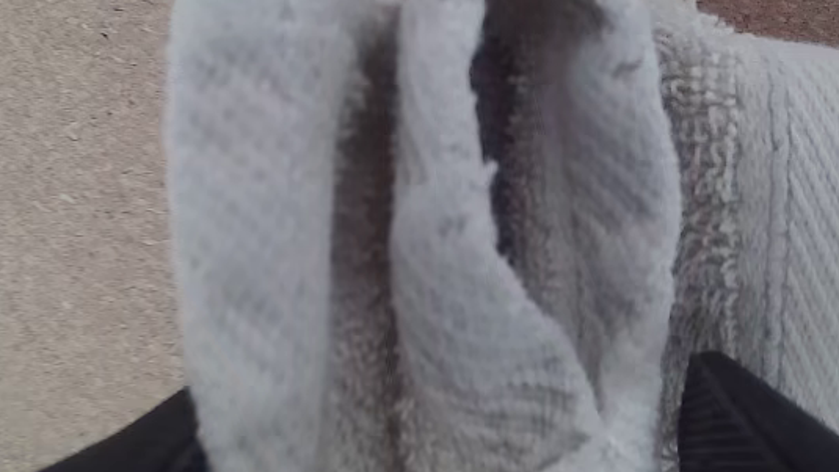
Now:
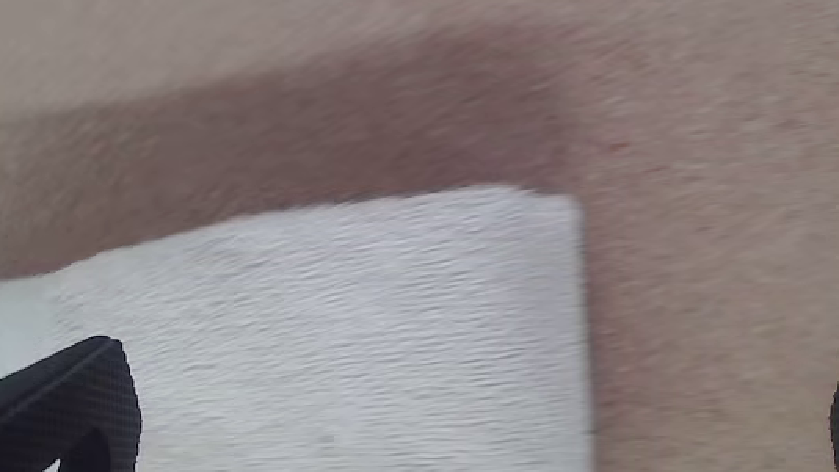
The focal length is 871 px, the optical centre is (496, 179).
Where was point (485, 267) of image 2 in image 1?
out of view
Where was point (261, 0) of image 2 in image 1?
out of view
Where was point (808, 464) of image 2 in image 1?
out of view
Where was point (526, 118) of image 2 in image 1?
out of view
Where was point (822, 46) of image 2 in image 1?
out of view
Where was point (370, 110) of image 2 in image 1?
out of view
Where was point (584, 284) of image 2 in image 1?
out of view
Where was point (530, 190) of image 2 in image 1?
out of view
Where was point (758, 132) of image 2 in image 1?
out of view
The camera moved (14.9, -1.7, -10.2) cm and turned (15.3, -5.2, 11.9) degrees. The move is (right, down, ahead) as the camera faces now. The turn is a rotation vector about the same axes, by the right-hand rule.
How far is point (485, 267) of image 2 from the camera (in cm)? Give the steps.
Same point in image 1: out of view, so can't triangulate
Depth by eye: about 23.4 cm
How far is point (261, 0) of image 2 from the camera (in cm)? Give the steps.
Same point in image 1: out of view, so can't triangulate
Depth by eye: about 24.8 cm
